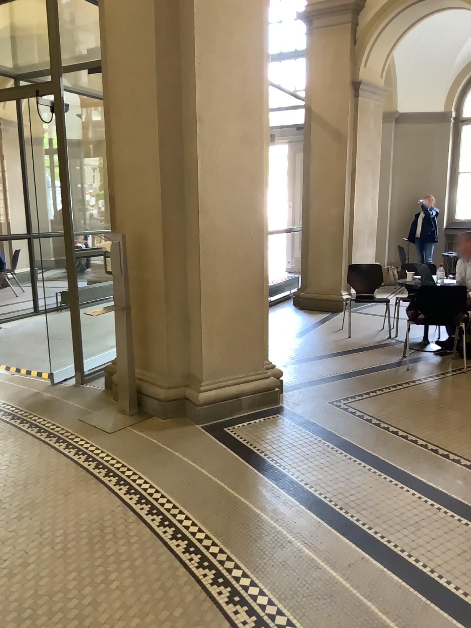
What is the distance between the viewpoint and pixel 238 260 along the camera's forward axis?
3.77 meters

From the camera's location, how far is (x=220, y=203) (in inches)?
143

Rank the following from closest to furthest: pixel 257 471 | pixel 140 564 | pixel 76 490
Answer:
1. pixel 140 564
2. pixel 76 490
3. pixel 257 471

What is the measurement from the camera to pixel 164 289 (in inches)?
150

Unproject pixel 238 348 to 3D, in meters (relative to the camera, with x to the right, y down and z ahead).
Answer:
(0.01, 0.27, 3.92)

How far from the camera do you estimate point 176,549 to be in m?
2.36

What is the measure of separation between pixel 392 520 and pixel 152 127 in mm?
2875

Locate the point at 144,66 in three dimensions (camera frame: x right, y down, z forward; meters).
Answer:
(-0.63, -1.68, 3.56)

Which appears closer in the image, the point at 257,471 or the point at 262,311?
the point at 257,471

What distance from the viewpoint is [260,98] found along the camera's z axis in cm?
362

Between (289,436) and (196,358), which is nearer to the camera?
(289,436)

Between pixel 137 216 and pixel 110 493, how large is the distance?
195 cm

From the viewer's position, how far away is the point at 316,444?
3.40m

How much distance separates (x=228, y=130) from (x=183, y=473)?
2.26 meters

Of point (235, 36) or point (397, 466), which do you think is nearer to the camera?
point (397, 466)

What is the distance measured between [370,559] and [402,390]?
2270mm

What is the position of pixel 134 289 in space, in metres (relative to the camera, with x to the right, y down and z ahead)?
(-0.77, -0.17, 3.95)

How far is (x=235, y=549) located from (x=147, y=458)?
1.02 meters

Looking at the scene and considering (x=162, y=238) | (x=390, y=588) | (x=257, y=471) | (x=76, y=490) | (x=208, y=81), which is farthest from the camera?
(x=162, y=238)

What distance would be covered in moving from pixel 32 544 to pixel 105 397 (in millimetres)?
1912

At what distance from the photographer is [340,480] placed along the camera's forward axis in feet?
9.64

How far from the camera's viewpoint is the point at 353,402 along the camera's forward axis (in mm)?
4121

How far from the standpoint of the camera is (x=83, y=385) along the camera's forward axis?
180 inches
